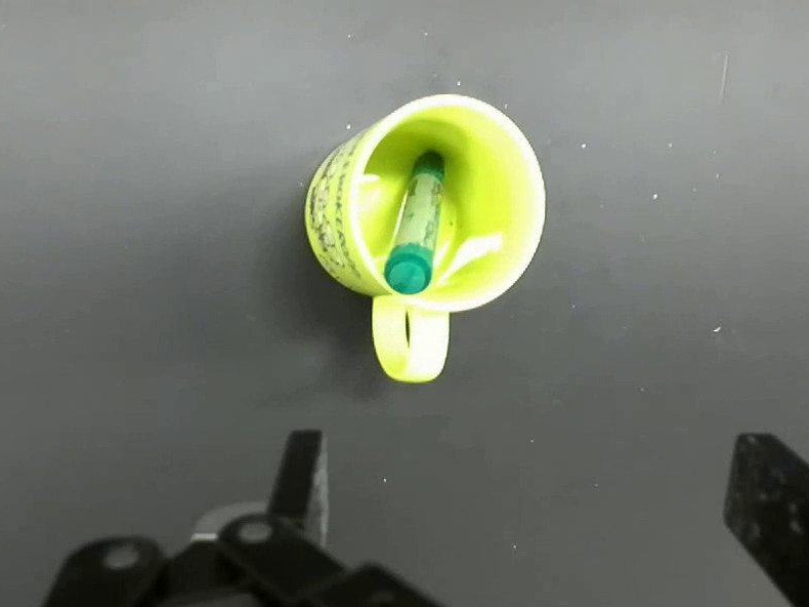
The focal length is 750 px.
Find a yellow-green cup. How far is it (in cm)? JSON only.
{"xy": [449, 124], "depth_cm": 32.8}
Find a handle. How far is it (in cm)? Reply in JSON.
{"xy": [412, 329], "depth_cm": 32.7}
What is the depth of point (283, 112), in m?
0.37
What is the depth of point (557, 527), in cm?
46.0
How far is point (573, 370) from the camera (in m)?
0.45
